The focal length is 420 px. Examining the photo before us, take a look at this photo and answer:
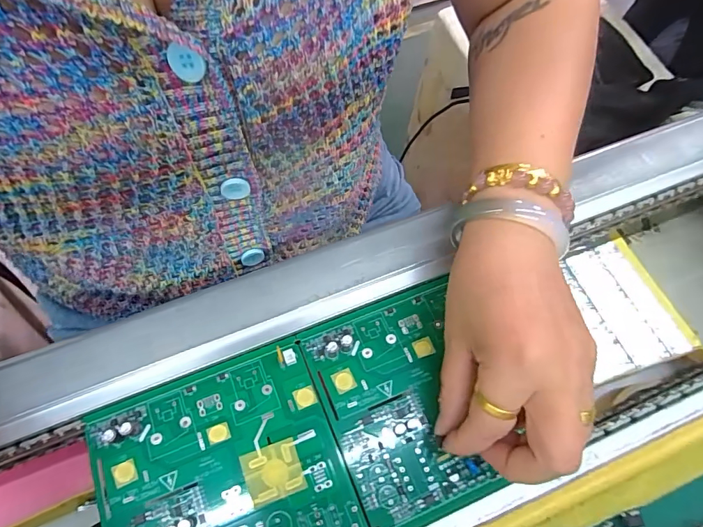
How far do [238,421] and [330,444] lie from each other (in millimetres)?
56

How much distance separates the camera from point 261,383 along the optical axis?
249 mm

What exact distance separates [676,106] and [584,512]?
60.4 cm

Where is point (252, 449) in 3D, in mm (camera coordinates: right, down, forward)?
(-57, 106, 233)

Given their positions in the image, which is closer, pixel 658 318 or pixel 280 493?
pixel 280 493

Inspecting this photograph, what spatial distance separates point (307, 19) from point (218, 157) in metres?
0.080

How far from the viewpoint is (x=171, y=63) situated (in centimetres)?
18.7

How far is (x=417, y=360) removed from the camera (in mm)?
260

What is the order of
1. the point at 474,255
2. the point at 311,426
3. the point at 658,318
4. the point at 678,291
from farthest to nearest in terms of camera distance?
the point at 678,291 > the point at 658,318 > the point at 311,426 > the point at 474,255

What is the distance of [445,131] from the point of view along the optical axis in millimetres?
816

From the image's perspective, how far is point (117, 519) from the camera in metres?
0.213

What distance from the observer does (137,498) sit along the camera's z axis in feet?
0.715

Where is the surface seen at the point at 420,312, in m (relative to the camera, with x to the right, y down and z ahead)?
(0.044, 0.033, 0.276)

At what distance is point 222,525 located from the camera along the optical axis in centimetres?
21.5

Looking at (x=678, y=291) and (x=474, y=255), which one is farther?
(x=678, y=291)

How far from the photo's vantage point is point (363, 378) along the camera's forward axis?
0.254 meters

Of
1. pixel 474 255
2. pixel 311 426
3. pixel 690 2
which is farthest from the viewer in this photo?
pixel 690 2

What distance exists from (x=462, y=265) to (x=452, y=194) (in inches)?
24.69

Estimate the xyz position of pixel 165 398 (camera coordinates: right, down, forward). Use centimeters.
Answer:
(-11.2, 8.1, 24.3)

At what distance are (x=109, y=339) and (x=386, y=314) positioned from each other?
0.173 m

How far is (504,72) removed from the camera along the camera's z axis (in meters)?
0.278

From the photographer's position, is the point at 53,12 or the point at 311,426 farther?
the point at 311,426

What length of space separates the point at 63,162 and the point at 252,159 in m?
0.089
